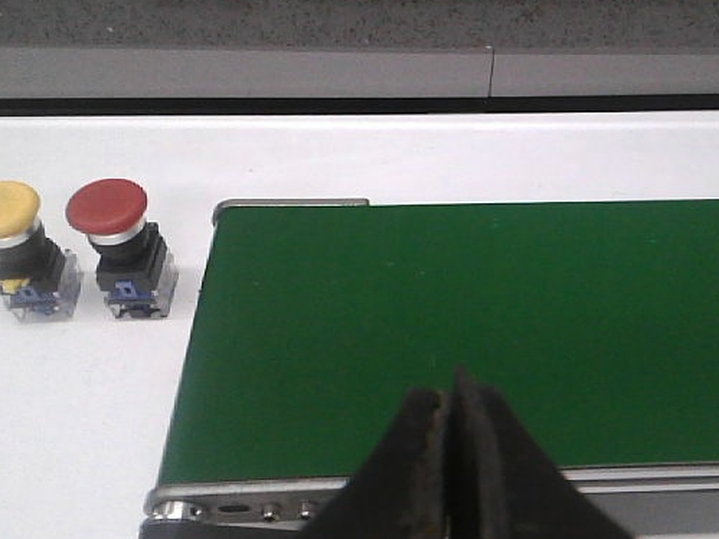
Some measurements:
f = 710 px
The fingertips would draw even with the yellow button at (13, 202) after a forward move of 24.8 cm.
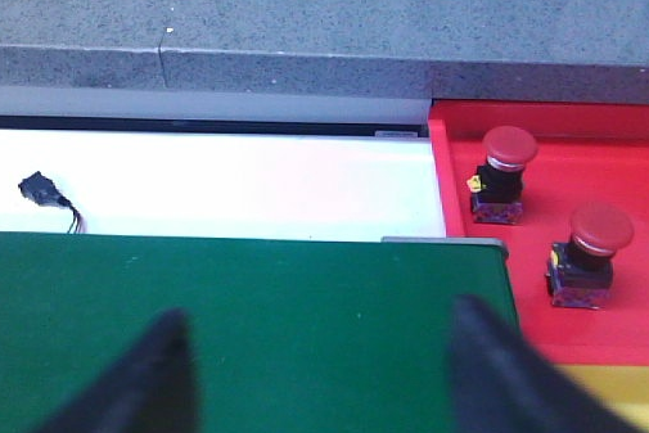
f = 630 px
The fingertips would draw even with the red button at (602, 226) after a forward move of 25.4 cm.
